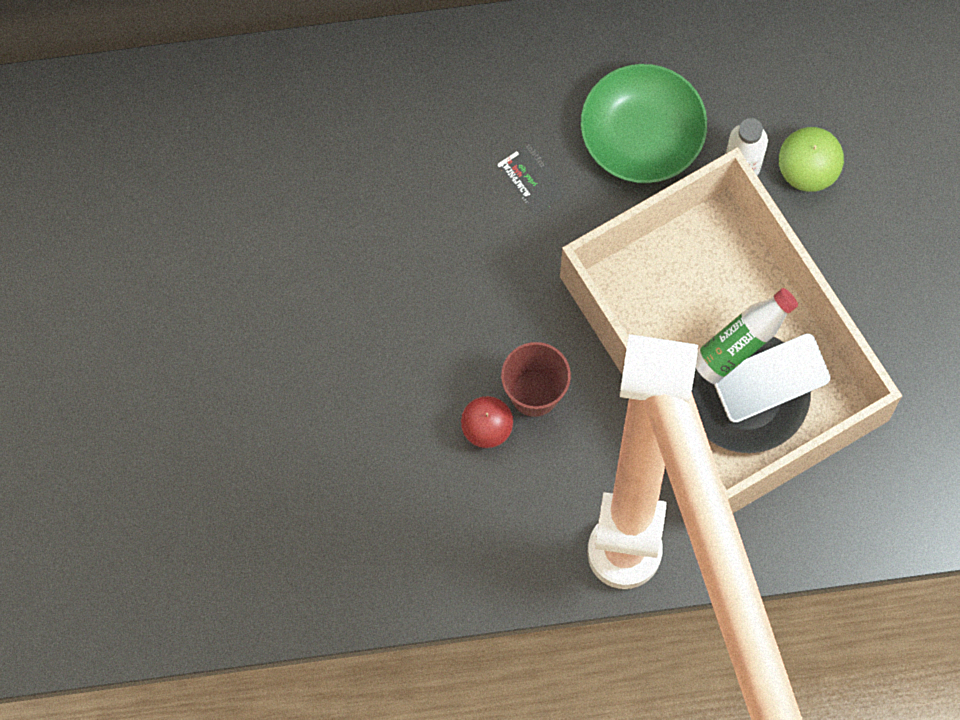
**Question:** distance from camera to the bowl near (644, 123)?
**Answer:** I'd say 3.94 m.

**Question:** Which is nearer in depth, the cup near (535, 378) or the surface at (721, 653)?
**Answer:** The cup near (535, 378), it seems.

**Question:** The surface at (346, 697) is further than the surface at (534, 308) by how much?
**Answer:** Depth difference is 0.70 m.

